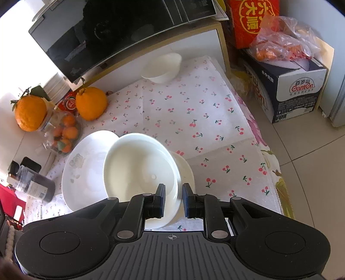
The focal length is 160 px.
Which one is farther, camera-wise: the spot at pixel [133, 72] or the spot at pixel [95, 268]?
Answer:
the spot at pixel [133, 72]
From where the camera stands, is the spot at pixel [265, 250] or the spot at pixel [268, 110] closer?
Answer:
the spot at pixel [265, 250]
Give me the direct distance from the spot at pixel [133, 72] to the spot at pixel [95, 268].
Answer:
around 50.1 cm
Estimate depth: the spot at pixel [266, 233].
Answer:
around 5.1 cm
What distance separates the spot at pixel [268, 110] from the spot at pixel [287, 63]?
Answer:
around 21.6 cm
